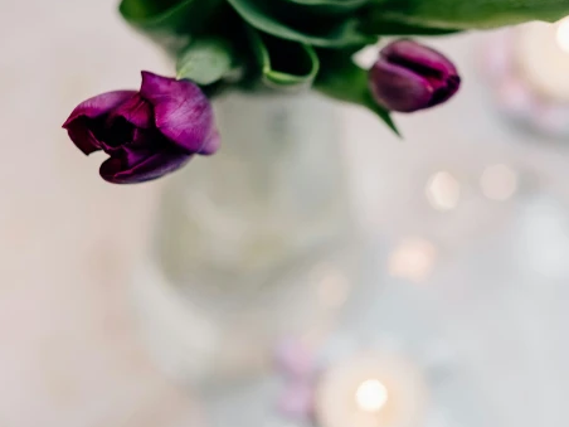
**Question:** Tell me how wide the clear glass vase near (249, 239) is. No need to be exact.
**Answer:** 9 cm

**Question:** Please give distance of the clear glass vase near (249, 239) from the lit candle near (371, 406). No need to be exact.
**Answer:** 11 cm

